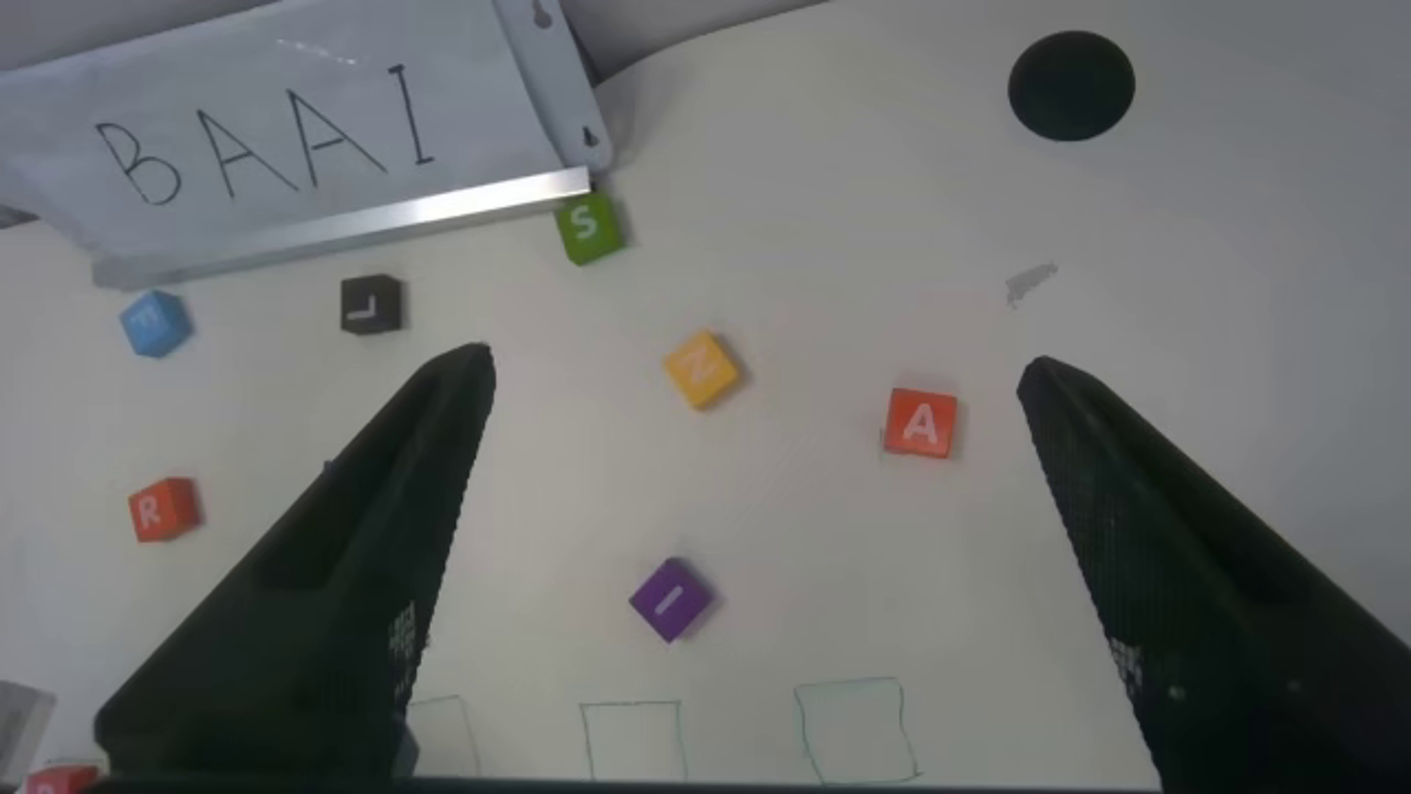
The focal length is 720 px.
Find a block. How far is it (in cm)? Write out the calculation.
Pixel: (922, 411)
Edges: (887, 419), (950, 428)
Size in pixels = sqrt((950 - 887)**2 + (428 - 419)**2) = 64 px
Real size ~ 2.9 cm
Distance from the camera = focal length * real size / size in pixels = 720 * 2.9 / 64 = 32.6 cm
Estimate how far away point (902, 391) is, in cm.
34.1
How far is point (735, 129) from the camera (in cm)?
39.0
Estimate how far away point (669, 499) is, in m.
0.373
